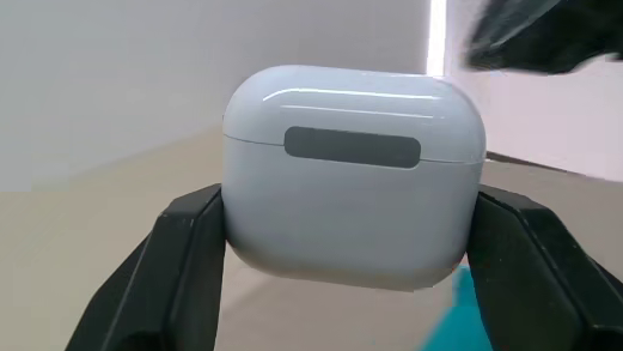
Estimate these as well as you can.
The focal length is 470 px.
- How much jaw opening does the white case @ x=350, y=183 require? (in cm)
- Width-wise, the white case @ x=350, y=183 comes in at 4.6 cm.
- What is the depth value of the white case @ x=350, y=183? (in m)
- Relative to the camera, the white case @ x=350, y=183 sits at a depth of 0.085 m.
